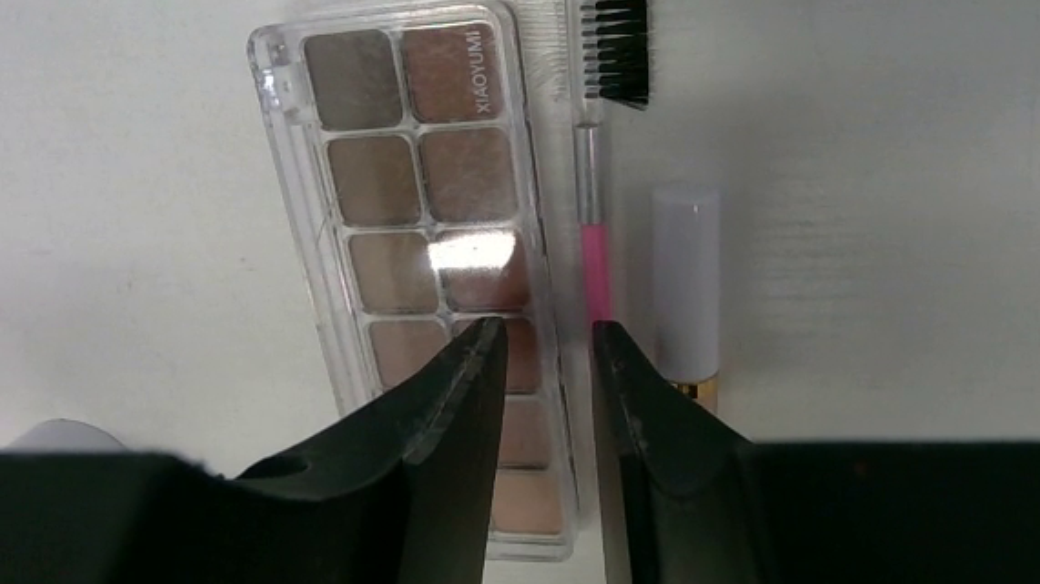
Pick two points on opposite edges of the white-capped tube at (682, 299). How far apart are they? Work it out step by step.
Physical size ≈ 1.4 cm
Endpoints: (652, 299), (720, 299)
Apparent size = 720 − 652 = 68 px
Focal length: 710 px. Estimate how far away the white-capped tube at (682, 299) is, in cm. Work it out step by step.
Depth = focal length × physical size / apparent size = 710 × 1.4 / 68 = 14.6 cm
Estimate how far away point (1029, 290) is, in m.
0.140
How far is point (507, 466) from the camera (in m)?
0.173
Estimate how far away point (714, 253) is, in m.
0.147
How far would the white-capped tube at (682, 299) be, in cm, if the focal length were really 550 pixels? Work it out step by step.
Depth = focal length × physical size / apparent size = 550 × 1.4 / 68 = 11.3 cm
